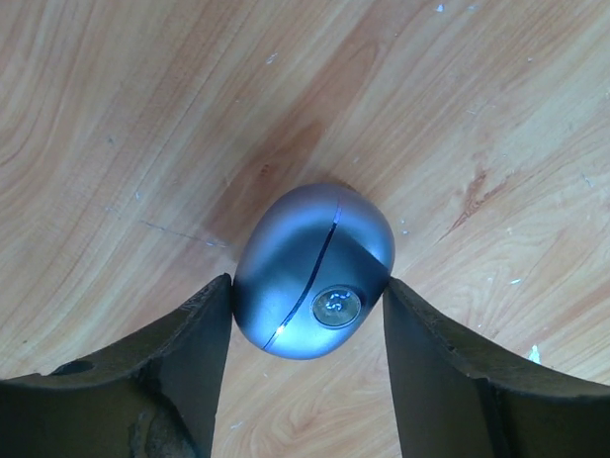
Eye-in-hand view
[request] Need depth of point column 227, row 134 from the camera. Measure in mm. Roughly is fine. Just the number.
[reply] 137
[request] Need depth of point column 515, row 85 from the camera. Measure in mm. Roughly is fine. Just the number.
[reply] 132
[request] Need depth of point column 316, row 334 from the camera. Measure in mm. Roughly is fine. Just the number.
[reply] 137
